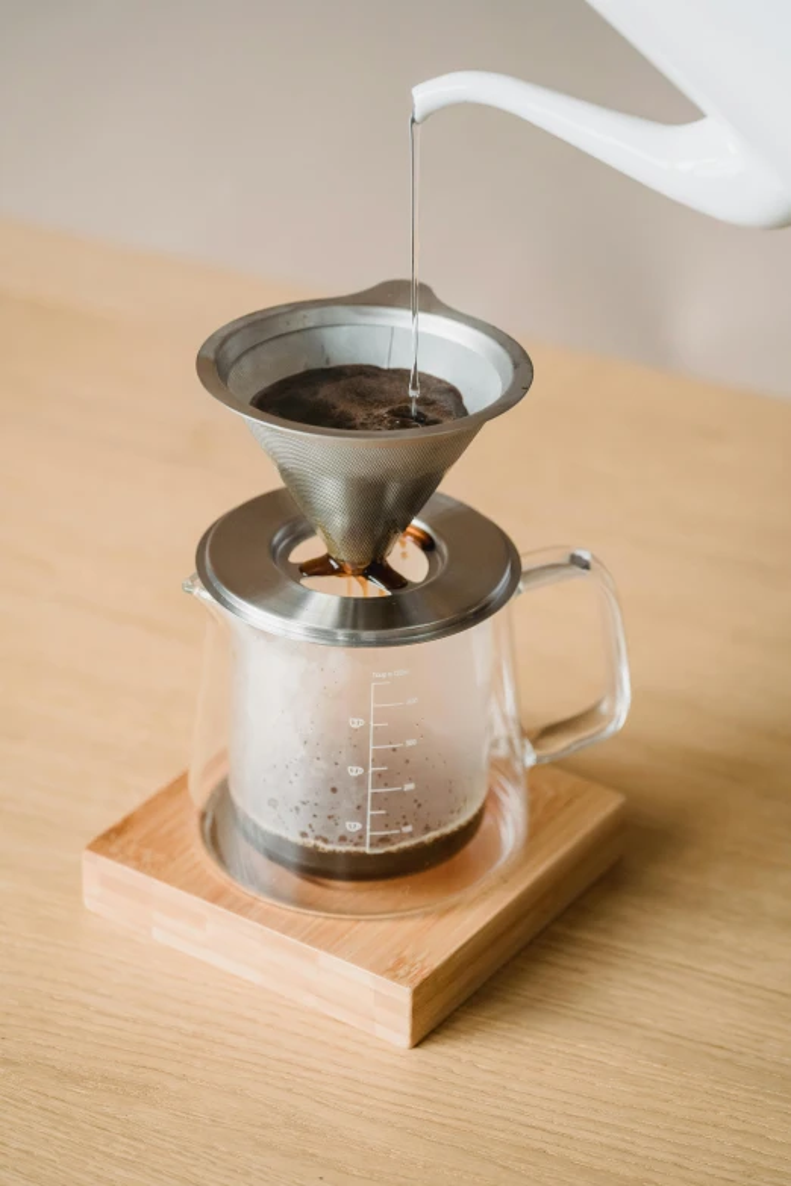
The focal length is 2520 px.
the metal pour-over dripper located at (355,459) width: 102mm
the glass carafe handle located at (614,650) grasp width: 44mm
length estimate for the dripper rim located at (375,303): 112mm
the stainless steel lid located at (352,620) distance from lens: 842mm
the stainless steel lid located at (352,620) span: 110mm
